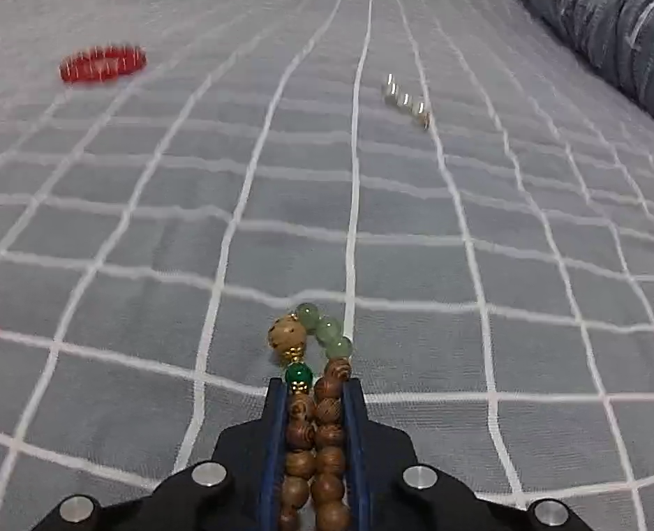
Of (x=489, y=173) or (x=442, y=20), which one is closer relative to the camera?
(x=489, y=173)

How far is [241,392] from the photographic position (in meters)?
0.116

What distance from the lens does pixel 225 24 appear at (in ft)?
1.330

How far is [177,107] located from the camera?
23.5 centimetres

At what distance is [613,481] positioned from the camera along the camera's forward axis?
0.343 ft

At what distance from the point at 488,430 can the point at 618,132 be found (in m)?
0.333

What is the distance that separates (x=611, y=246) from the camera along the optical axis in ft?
0.638

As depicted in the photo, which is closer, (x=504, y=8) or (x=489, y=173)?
(x=489, y=173)

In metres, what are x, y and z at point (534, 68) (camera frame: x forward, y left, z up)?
(0.439, -0.251, 0.241)

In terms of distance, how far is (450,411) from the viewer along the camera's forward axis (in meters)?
0.119

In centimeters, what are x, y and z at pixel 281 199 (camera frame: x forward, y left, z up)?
(18.6, 2.0, 2.9)

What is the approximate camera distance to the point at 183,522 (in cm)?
6.0

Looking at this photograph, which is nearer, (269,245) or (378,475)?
(378,475)

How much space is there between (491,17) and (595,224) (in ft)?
2.172

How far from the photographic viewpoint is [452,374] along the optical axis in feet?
0.426

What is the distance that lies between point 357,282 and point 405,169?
0.280ft

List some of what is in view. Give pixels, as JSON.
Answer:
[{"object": "wooden bead bracelet", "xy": [315, 449]}]

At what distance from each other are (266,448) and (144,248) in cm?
10.1
